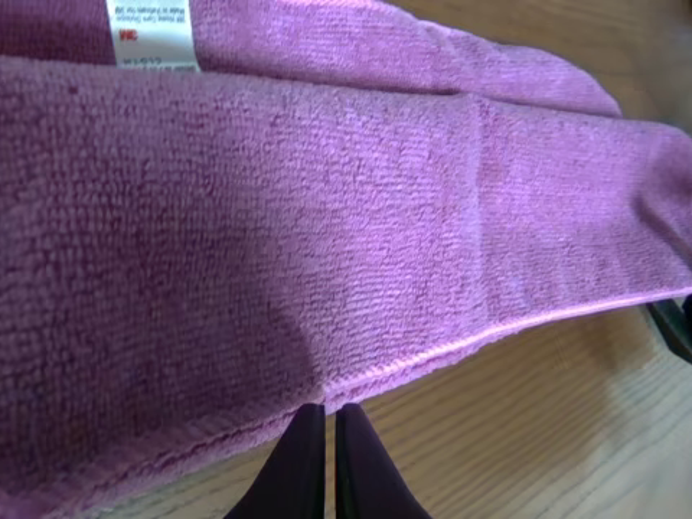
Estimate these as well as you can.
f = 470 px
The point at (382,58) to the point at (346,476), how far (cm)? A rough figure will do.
I'd say 13 centimetres.
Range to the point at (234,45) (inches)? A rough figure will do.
About 5 inches from the camera.
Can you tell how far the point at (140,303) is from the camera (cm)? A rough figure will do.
Looks like 8 centimetres.
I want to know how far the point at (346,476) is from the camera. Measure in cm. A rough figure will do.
Its depth is about 7 centimetres.
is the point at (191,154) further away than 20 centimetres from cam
Nope
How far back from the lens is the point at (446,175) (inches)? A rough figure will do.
Approximately 6 inches.
